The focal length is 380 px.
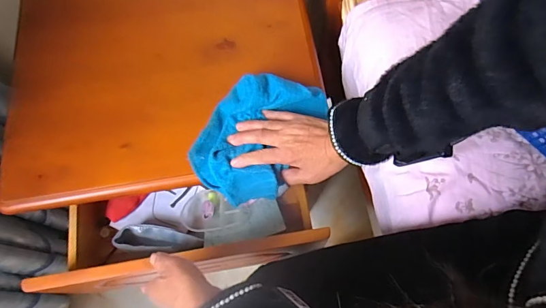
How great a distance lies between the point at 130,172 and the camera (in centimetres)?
53.0

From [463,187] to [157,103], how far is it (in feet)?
1.451

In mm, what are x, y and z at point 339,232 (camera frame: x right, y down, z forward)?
(171, 201, 982)

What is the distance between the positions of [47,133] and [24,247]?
0.391 metres

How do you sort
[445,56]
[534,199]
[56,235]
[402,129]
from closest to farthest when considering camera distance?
[445,56]
[402,129]
[534,199]
[56,235]

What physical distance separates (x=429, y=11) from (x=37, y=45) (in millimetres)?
625

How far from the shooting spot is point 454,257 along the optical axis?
0.412 meters

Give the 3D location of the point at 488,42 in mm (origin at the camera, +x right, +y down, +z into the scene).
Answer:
(152, -79, 269)

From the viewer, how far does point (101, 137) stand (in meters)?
0.553

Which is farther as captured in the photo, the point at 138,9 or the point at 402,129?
the point at 138,9

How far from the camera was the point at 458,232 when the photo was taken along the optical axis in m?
0.433

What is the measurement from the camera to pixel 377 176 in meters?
0.548

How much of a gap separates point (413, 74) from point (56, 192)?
0.480m

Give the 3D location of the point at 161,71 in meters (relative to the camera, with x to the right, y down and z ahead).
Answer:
(-0.176, -0.130, 0.597)

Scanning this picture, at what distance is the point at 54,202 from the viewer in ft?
1.714

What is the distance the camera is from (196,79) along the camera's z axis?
0.593 meters

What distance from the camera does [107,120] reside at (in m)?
0.564

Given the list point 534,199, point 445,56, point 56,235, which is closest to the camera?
point 445,56

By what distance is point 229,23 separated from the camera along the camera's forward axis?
612 mm

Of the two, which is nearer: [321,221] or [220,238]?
[220,238]

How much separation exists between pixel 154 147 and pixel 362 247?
1.034 ft

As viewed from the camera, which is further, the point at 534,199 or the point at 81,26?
the point at 81,26

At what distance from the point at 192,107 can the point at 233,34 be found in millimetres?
138
